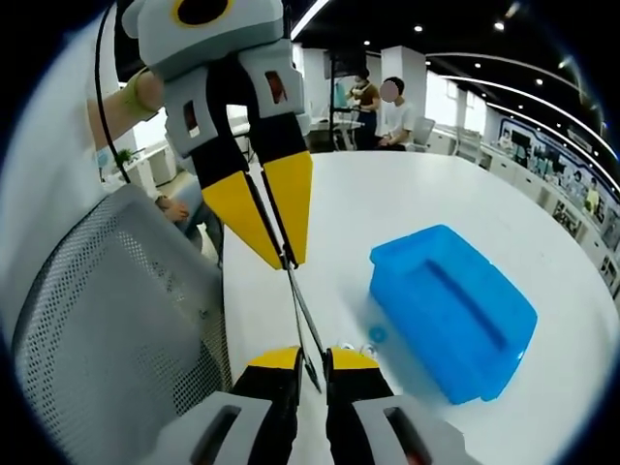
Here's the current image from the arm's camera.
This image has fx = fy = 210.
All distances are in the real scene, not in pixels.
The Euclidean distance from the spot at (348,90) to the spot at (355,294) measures 1.96 m.
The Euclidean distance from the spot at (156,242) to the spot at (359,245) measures 0.24 m.
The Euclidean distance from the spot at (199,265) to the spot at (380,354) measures 0.21 m.
